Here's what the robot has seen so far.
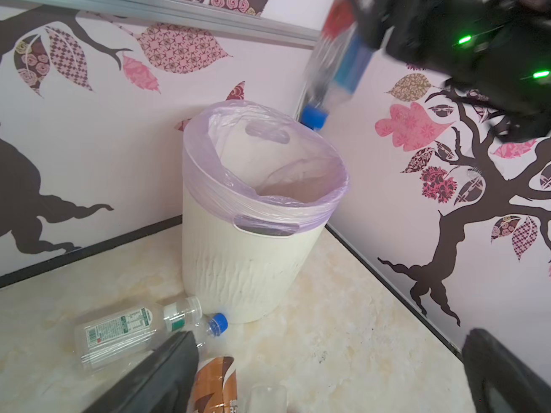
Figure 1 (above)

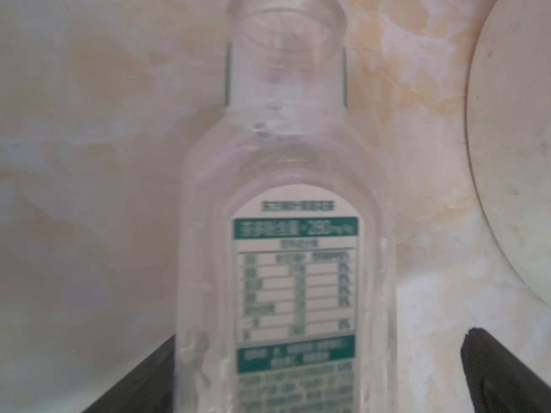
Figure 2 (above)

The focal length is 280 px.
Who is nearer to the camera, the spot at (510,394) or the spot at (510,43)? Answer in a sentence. From the camera's viewpoint, the closer of the spot at (510,394) and the spot at (510,43) is the spot at (510,394).
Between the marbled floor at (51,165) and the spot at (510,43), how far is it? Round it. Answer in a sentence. Measured in 3D, the distance from the spot at (510,43) to the marbled floor at (51,165) is 20 centimeters.
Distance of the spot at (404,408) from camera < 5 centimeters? no
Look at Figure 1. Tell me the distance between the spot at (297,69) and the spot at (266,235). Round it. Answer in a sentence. The distance of the spot at (297,69) from the spot at (266,235) is about 49 centimeters.
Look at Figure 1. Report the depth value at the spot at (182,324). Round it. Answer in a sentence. The distance between the lens and the spot at (182,324) is 51 centimeters.
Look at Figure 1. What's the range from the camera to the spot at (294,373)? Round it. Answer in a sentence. The estimated depth of the spot at (294,373) from the camera is 52 centimeters.
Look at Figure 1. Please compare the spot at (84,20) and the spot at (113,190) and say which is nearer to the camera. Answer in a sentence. Looking at the spot at (84,20) and the spot at (113,190), what sits nearer the lens is the spot at (84,20).
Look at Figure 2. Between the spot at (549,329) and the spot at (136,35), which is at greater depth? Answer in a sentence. Comparing how far the spot at (549,329) and the spot at (136,35) are from the camera, the farther is the spot at (549,329).
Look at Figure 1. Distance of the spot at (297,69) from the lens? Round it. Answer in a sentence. From where the picture was taken, the spot at (297,69) is about 71 centimeters away.
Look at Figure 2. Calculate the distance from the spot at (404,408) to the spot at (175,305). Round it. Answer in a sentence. The distance of the spot at (404,408) from the spot at (175,305) is about 11 centimeters.
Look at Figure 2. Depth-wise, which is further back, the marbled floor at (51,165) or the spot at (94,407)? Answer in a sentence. Of the pair the marbled floor at (51,165) and the spot at (94,407), the one farther out is the marbled floor at (51,165).
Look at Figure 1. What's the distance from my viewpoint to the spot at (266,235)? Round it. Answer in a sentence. The distance from the camera to the spot at (266,235) is 40 centimeters.
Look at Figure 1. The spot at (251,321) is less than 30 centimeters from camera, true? no
